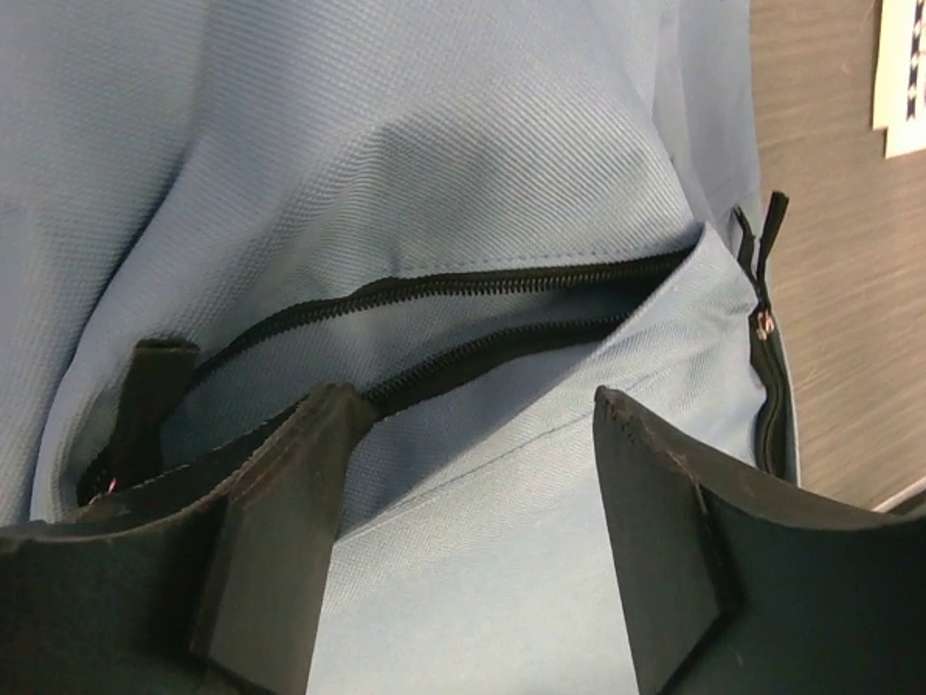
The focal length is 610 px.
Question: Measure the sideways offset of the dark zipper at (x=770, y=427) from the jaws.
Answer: 4.9 inches right, roughly.

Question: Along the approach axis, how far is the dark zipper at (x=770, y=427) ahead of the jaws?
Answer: Roughly 1.9 inches.

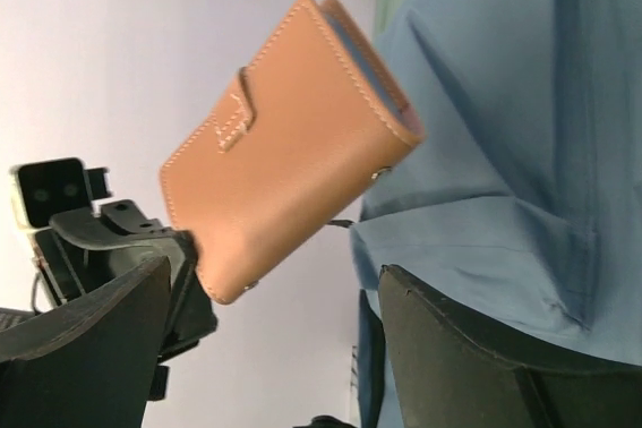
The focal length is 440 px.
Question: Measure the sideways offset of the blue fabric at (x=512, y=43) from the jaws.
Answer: 4.2 inches right, roughly.

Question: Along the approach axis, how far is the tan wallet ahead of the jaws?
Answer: Roughly 1.2 inches.

